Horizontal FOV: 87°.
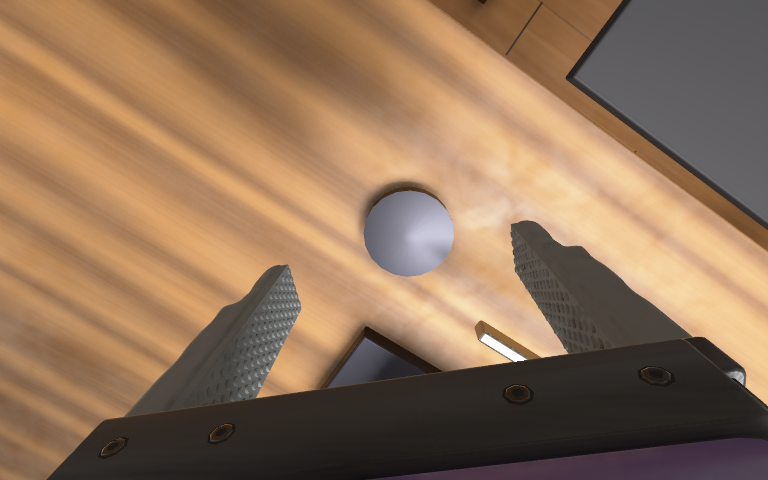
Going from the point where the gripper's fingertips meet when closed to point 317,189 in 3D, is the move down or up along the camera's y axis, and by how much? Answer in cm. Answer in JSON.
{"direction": "up", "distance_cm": 5.2}

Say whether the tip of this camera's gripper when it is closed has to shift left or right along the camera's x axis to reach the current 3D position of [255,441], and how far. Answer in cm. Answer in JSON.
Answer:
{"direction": "left", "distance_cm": 2.9}

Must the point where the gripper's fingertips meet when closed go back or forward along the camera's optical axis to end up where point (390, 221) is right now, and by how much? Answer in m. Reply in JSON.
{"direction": "forward", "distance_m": 0.114}

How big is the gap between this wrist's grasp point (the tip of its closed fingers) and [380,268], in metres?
0.146

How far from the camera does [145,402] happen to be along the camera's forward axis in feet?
0.337

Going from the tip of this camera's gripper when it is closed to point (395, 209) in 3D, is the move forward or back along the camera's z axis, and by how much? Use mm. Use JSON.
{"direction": "forward", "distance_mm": 112}

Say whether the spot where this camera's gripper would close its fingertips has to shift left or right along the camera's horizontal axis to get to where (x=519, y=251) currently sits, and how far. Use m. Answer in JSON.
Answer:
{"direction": "right", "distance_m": 0.047}

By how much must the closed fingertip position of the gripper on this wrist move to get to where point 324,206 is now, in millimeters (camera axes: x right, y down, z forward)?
(-54, -39, 131)

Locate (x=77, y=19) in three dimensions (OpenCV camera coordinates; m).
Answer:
(-0.214, -0.154, 0.283)

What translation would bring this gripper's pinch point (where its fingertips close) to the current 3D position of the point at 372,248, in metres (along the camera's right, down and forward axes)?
(-0.016, -0.006, 0.123)

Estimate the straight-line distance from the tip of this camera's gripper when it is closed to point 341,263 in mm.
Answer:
151

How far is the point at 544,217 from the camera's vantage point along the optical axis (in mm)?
310

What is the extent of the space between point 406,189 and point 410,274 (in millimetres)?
66

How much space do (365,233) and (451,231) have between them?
0.064 meters

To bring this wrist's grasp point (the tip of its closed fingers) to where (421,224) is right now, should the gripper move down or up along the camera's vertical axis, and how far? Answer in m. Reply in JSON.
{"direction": "up", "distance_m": 0.024}

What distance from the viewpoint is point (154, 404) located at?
0.101 meters

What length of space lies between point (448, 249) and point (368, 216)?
0.214 feet

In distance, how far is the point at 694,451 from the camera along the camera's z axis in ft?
0.159

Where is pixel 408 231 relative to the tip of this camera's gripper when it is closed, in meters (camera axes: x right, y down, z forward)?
(0.010, -0.019, 0.114)

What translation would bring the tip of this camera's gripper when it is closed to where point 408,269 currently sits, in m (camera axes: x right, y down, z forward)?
(0.011, 0.010, 0.127)
